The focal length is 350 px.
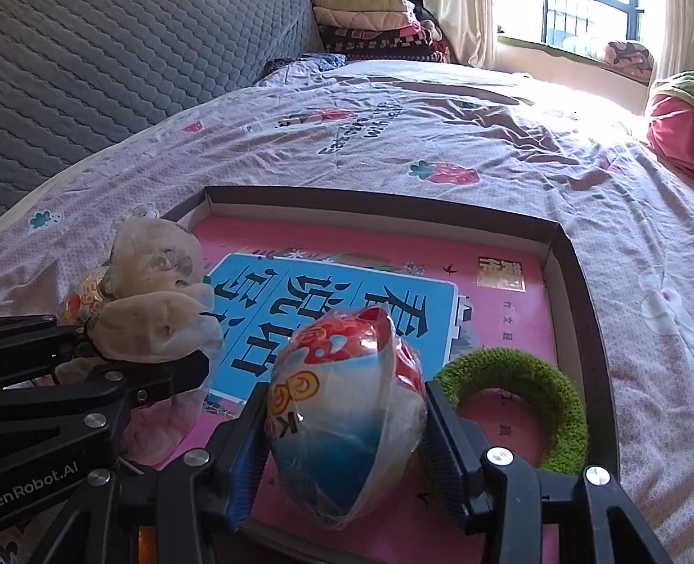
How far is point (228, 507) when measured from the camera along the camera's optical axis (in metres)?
0.062

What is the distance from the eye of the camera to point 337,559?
0.081 m

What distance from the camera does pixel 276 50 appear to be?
1153mm

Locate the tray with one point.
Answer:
(581,302)

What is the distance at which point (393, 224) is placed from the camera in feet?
0.832

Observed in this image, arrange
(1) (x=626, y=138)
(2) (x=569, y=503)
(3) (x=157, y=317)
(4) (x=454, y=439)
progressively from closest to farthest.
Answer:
(2) (x=569, y=503)
(4) (x=454, y=439)
(3) (x=157, y=317)
(1) (x=626, y=138)

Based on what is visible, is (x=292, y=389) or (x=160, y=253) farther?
(x=160, y=253)

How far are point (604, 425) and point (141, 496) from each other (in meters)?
0.154

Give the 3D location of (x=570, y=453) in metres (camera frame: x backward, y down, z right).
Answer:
(-0.092, 0.060, 0.079)

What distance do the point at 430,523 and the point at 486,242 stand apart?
0.190m

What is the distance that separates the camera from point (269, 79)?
0.770m

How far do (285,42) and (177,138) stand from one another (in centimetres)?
103.9

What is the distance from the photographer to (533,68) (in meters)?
1.935

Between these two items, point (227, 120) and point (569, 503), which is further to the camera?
point (227, 120)

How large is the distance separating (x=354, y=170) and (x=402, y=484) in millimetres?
311

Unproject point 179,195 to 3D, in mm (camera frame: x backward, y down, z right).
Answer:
(-330, -94, -177)

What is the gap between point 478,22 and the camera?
5.744 ft

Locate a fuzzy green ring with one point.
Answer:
[516,386]

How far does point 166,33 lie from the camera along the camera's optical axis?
2.257 ft
